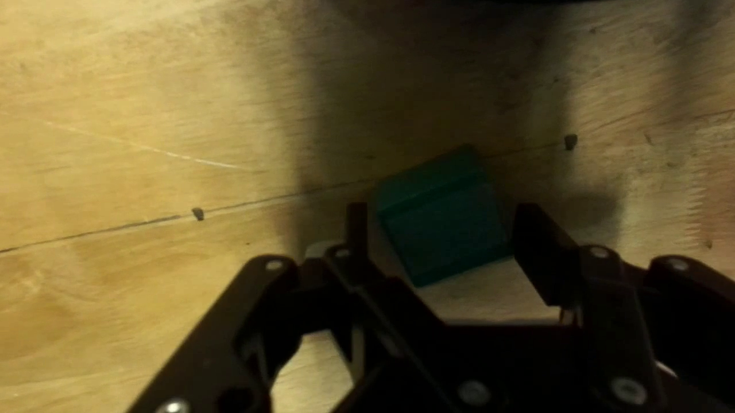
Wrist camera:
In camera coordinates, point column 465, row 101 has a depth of 148 mm.
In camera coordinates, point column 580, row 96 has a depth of 146 mm.
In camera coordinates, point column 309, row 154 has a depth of 159 mm.
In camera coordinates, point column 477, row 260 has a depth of 150 mm.
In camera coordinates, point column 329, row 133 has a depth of 155 mm.
